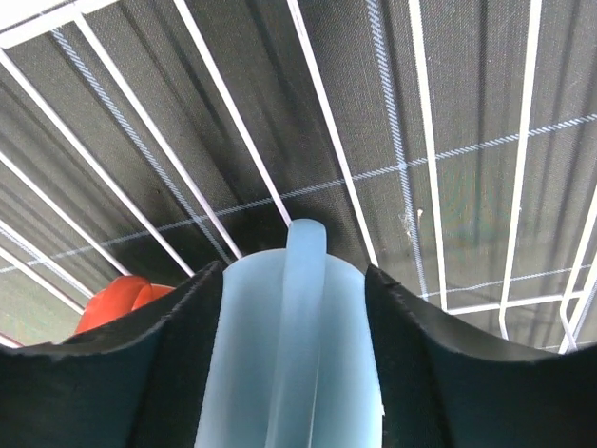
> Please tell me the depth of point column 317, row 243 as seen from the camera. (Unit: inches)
5.8 in.
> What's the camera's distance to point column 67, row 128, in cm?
15.4 cm.
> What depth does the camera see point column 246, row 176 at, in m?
0.172 m.
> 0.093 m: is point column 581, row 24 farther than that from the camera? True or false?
True.
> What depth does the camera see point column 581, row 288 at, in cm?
23.5 cm.
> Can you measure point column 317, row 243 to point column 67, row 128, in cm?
11.5 cm.
